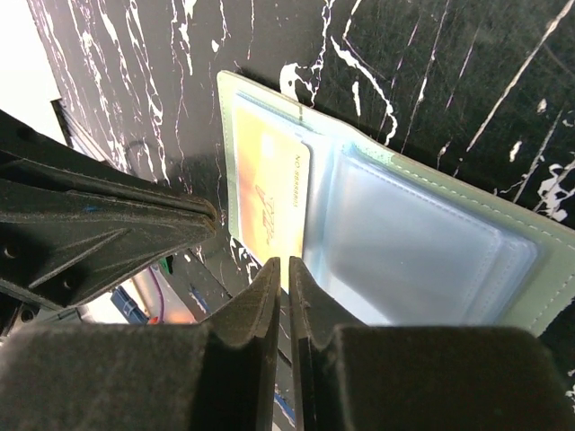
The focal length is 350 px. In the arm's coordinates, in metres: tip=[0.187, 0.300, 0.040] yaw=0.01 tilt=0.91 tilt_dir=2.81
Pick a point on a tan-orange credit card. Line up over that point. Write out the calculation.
Tan-orange credit card: at (272, 157)
Going straight down, the gripper lands at: (313, 250)
Error right in the image ≈ -0.030 m
Error up in the image ≈ 0.034 m
Image right, in the arm's axes = (cos(yaw), sin(yaw)) = (cos(0.01), sin(0.01)) = (1.000, 0.010)
Image up, in the arm's axes = (-sin(yaw), cos(yaw)) = (-0.010, 1.000)
Move = error right · image right + error up · image up = -0.030 · (1.000, 0.010) + 0.034 · (-0.010, 1.000) = (-0.030, 0.034) m
Target = tip + move = (0.187, 0.300) + (-0.030, 0.034) = (0.157, 0.334) m
Distance to move = √((-0.030)² + 0.034²) = 0.045 m
Lined up before the move (within 0.02 m)? 0.045 ≥ 0.02, so no
